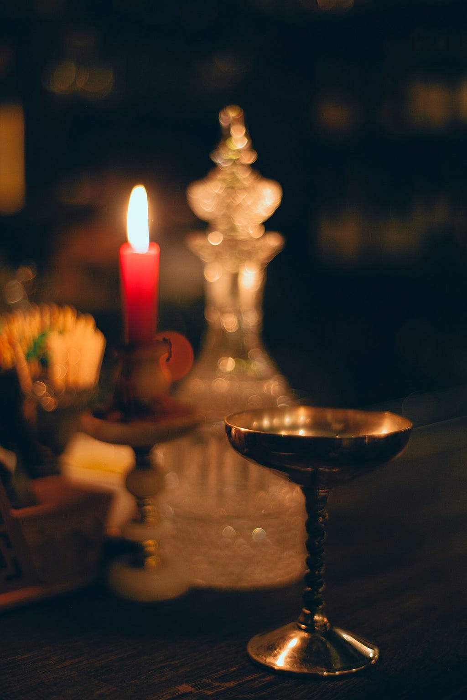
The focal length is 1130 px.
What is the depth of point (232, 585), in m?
0.67
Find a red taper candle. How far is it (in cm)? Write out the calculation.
Location: (139, 273)
Edge pixels: (138, 185), (139, 344)
Apparent span = sqrt((139 - 138)**2 + (344 - 185)**2) = 159 px
Real span ~ 8.9 cm
Depth = focal length * real span / apparent span = 1130 * 8.9 / 159 = 63.3 cm
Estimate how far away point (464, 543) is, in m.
0.73
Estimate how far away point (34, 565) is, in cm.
63.4
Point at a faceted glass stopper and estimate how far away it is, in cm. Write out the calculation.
Location: (235, 185)
Edge pixels: (230, 106), (237, 236)
Apparent span = sqrt((237 - 230)**2 + (236 - 106)**2) = 130 px
Real span ~ 9.0 cm
Depth = focal length * real span / apparent span = 1130 * 9.0 / 130 = 78.2 cm
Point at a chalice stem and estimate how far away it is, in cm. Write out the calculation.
Location: (315, 562)
Edge pixels: (313, 630), (315, 488)
Apparent span = sqrt((315 - 313)**2 + (630 - 488)**2) = 142 px
Real span ~ 7.3 cm
Depth = focal length * real span / apparent span = 1130 * 7.3 / 142 = 58.1 cm
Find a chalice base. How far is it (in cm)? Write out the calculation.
Location: (312, 651)
Edge pixels: (246, 647), (378, 654)
Apparent span = sqrt((378 - 246)**2 + (654 - 647)**2) = 132 px
Real span ~ 6.6 cm
Depth = focal length * real span / apparent span = 1130 * 6.6 / 132 = 56.5 cm
